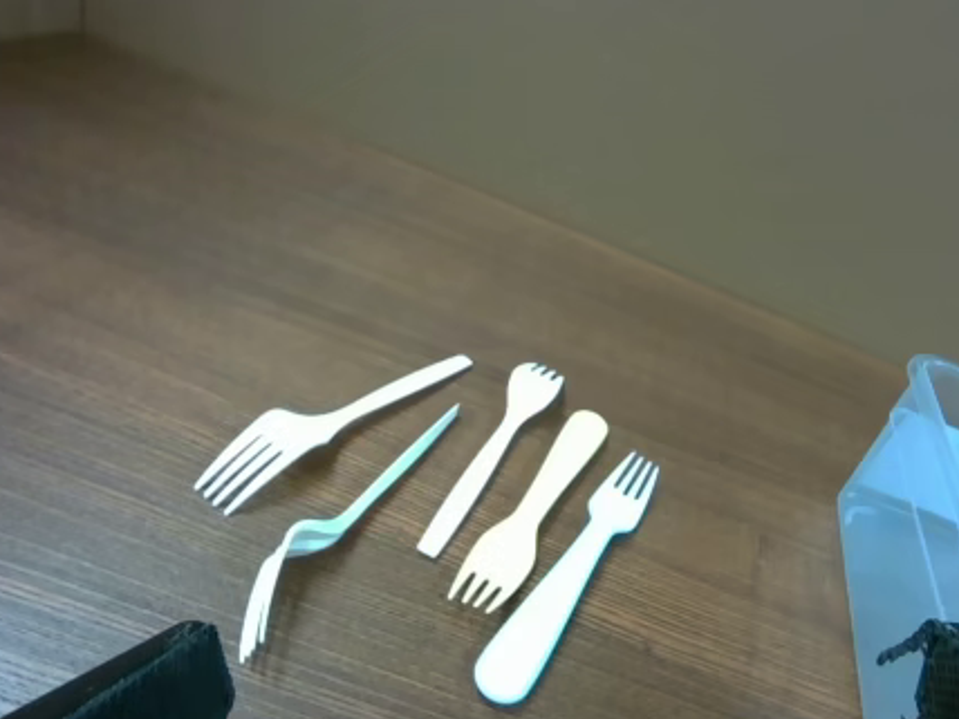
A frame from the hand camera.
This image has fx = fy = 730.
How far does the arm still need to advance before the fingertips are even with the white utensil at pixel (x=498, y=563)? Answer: That'd be 0.177 m.
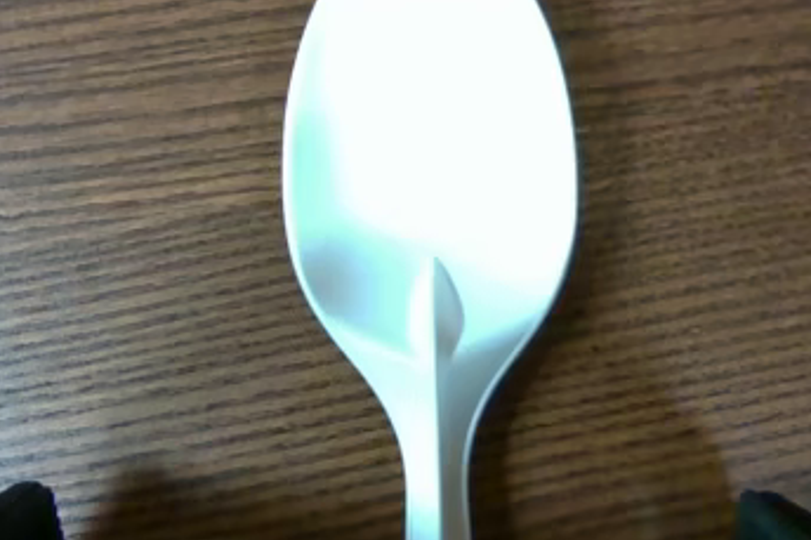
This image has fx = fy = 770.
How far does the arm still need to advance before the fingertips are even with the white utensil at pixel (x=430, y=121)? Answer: That'd be 0.024 m.
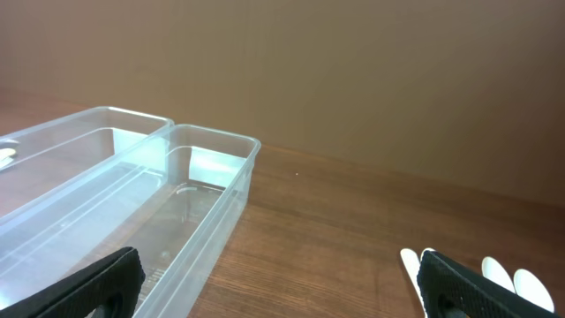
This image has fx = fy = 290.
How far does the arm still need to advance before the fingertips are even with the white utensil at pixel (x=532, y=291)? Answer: That'd be 0.169 m.
